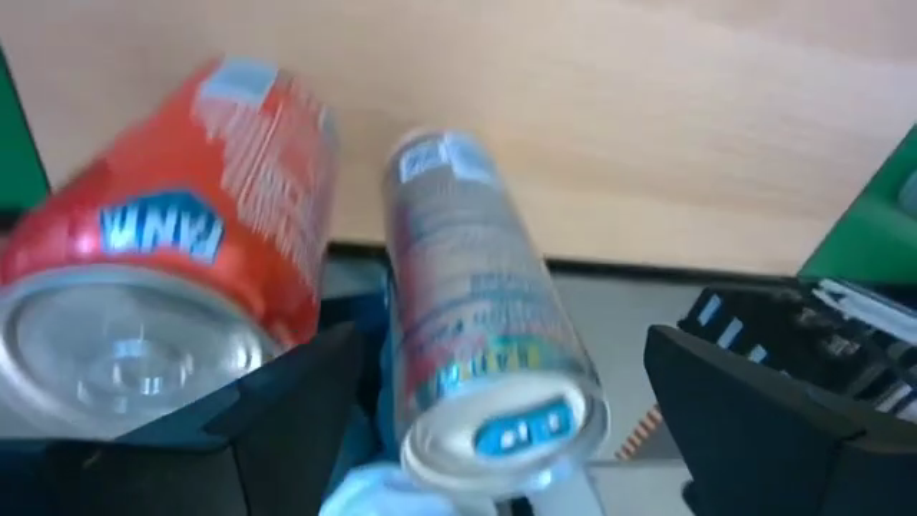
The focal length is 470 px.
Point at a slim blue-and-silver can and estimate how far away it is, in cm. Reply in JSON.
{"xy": [480, 344], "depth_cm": 10.3}
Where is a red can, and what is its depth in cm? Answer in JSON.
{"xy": [165, 308], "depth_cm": 9.1}
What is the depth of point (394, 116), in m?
0.196
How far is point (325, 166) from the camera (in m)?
0.155
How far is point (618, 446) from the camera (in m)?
2.066
